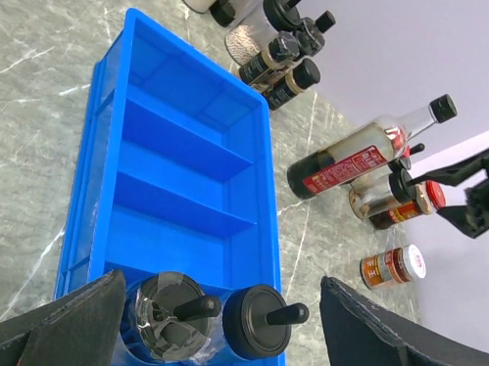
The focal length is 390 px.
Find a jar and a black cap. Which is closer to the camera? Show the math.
Jar: at (389, 268), depth ≈ 66.0 cm
Black cap: at (444, 108), depth ≈ 48.2 cm
Compare the depths: 48.2 < 66.0
Answer: black cap
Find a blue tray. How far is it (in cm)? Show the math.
Position in the image: (197, 178)
Opposite edges: (80, 153), (271, 149)
Size in the image = √((271 − 80)² + (153 − 149)²) = 191 px
Real size ≈ 21.4 cm
Depth = focal length × real size / size in the image = 390 × 21.4 / 191 = 43.7 cm
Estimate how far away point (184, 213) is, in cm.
40.8
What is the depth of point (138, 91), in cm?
45.6
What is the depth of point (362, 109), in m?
0.86
